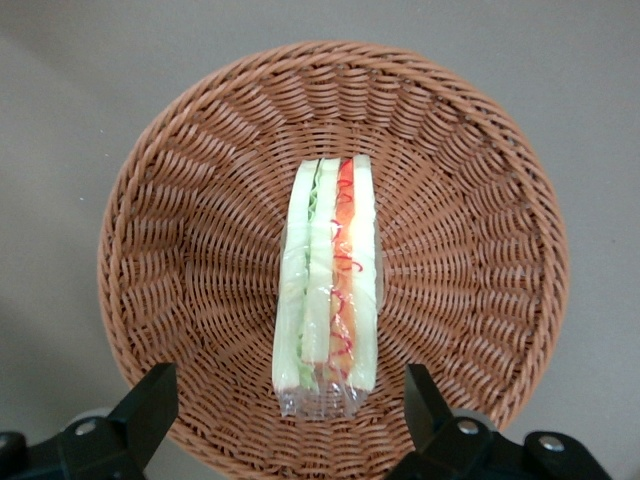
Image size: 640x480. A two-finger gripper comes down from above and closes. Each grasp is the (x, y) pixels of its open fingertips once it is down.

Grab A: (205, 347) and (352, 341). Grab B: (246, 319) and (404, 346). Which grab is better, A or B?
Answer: B

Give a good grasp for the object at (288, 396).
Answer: [[261, 274], [397, 268]]

